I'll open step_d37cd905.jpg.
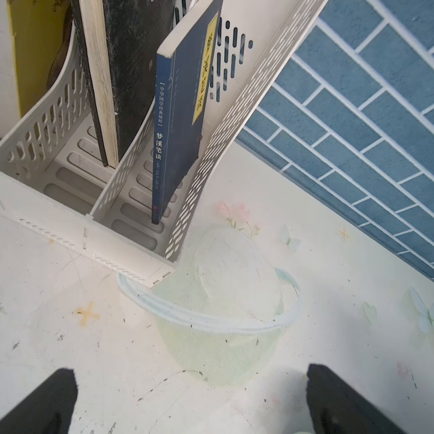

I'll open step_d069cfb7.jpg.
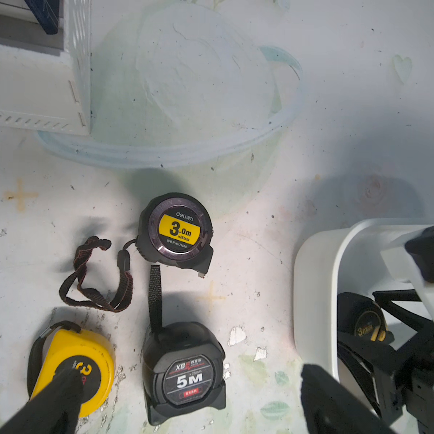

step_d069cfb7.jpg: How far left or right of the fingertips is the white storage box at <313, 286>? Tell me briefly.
Maybe 11.3 cm to the right.

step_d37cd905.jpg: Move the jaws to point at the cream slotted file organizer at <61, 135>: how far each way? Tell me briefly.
The move is 14.6 cm to the left and 5.5 cm up.

